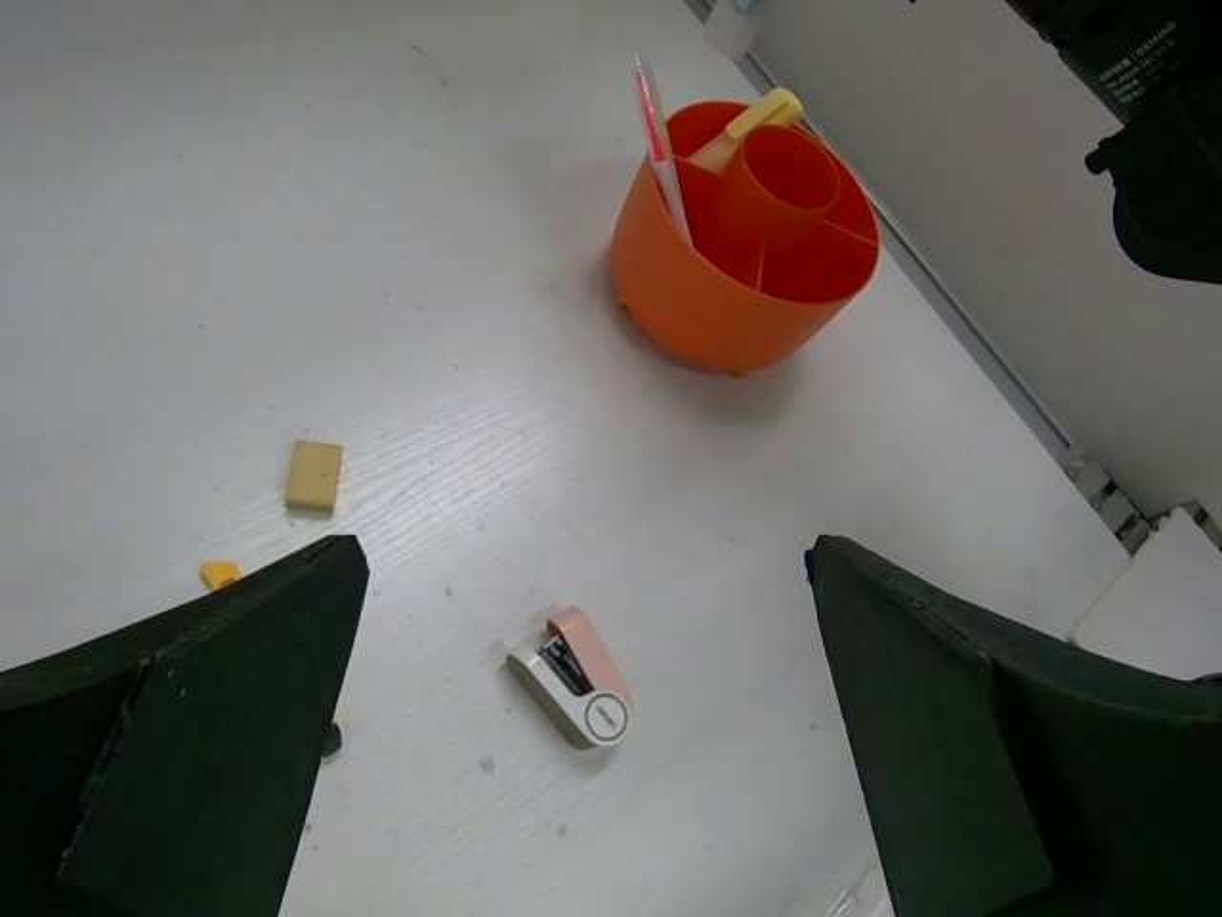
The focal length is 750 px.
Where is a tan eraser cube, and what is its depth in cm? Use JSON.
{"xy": [316, 459], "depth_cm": 36.5}
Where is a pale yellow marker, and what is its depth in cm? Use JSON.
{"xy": [778, 109], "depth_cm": 43.9}
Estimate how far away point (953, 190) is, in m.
0.615
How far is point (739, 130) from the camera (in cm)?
44.5
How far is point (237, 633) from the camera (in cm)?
10.0
